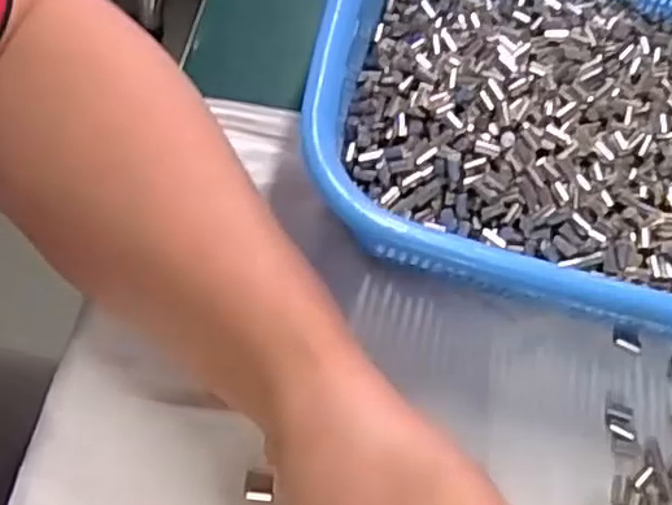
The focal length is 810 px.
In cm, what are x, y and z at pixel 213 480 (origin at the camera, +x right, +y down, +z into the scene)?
(-4.5, 8.4, 31.5)

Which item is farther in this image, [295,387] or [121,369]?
[121,369]

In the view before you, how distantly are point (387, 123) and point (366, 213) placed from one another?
7.9 centimetres

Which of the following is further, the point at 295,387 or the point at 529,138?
the point at 529,138

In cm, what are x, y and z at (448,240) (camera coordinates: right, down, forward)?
(4.0, -0.5, 28.0)

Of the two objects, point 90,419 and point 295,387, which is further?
point 90,419

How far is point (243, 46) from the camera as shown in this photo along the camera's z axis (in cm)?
39.0

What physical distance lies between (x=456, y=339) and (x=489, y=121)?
0.094 m

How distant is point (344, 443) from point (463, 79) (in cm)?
17.2

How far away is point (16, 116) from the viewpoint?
0.311 meters

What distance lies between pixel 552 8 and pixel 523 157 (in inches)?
3.54

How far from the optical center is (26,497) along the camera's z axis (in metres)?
0.308

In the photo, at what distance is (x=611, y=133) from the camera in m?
0.350

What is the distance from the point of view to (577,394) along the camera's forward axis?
1.105 ft

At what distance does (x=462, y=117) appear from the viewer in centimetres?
33.8

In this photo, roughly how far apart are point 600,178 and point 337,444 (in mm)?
168

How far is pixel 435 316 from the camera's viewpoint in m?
0.345

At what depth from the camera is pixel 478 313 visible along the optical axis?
350 millimetres

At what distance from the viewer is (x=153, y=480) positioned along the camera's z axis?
31.4 centimetres

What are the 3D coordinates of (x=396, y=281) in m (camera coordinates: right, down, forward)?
(0.027, 0.012, 0.350)

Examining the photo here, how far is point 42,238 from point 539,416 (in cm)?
20.9
